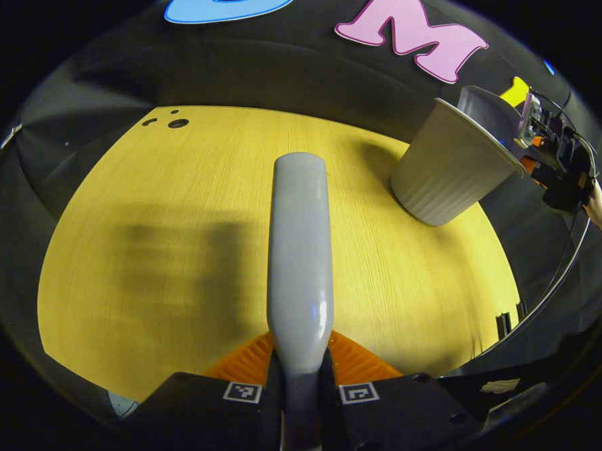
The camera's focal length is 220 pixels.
Prompt: What depth would a depth sensor at the camera report for pixel x=263, y=104, in cm? A rough figure will do. Say it as you would aloud.
Response: Fifty-two centimetres.

Prompt: i need the depth for the yellow wood-grain desktop at x=175, y=223
(in cm) A rough figure will do. Say it as you would aloud.
Response: Twenty-seven centimetres.

Prompt: Taking 40 centimetres as the threshold, is the desk at x=155, y=242 beyond it from the camera? True or false?
Response: False.

Prompt: How far away does pixel x=390, y=148 sit from the point where this was shot, in cm? A rough figure will do. Say it as you would aloud.
Response: Fifty-eight centimetres.

Prompt: What's the camera depth reading for pixel x=173, y=187, in cm? A rough figure will do. Say it as you would aloud.
Response: Thirty-one centimetres.

